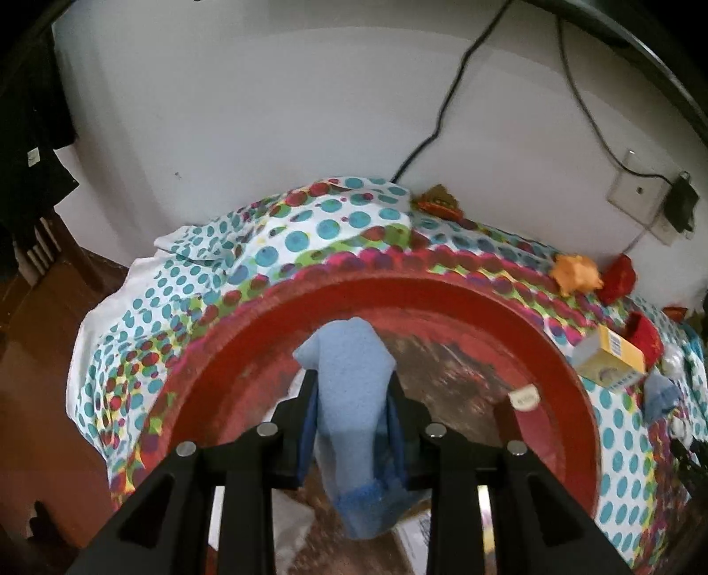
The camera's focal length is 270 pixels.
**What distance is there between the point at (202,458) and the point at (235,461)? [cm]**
~1.6 centimetres

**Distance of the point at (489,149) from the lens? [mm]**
~258 millimetres

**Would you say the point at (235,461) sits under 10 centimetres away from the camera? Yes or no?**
Yes

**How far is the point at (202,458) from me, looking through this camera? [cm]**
~6.6 centimetres

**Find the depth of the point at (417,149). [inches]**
~11.6 inches

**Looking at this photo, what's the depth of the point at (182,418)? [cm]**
~14.7 centimetres

